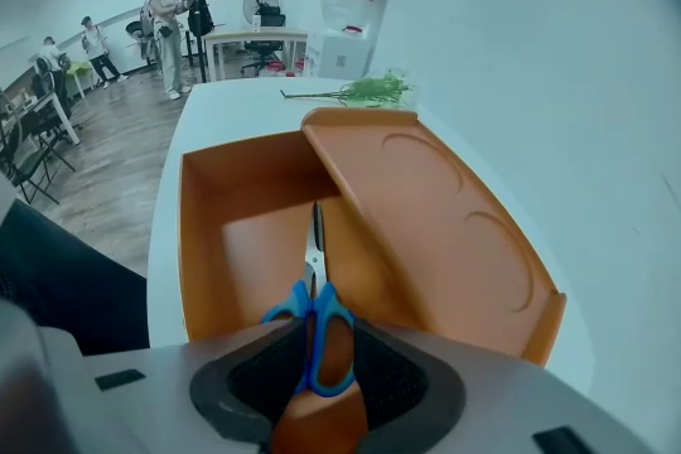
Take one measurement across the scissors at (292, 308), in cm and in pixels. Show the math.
Real size ≈ 5.5 cm
Edge pixels: (262, 317), (336, 295)
Apparent size = √((336 - 262)² + (317 - 295)²) = 77 px
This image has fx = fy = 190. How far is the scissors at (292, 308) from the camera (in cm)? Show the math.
Depth = focal length × real size / apparent size = 190 × 5.5 / 77 = 13.6 cm
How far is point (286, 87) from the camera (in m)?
0.358
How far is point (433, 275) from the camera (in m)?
0.099
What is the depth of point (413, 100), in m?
0.300
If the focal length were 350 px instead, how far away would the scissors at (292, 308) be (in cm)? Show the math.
Depth = focal length × real size / apparent size = 350 × 5.5 / 77 = 25.0 cm
